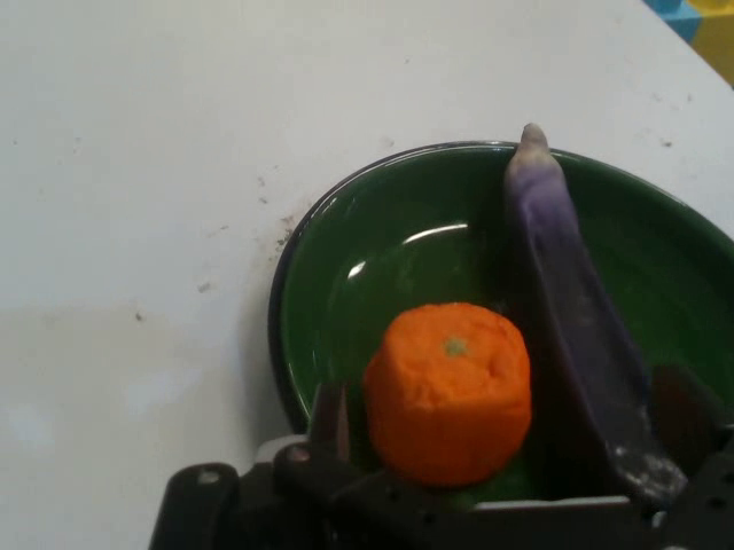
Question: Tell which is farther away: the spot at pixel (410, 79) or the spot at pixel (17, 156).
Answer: spot at pixel (410, 79)

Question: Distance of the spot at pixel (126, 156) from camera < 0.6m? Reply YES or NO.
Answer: YES

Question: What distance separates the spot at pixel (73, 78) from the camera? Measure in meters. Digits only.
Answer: 0.396

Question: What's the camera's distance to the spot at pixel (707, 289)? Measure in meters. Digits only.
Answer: 0.326

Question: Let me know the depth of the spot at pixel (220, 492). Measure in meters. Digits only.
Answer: 0.117

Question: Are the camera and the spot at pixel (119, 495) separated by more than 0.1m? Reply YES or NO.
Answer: YES

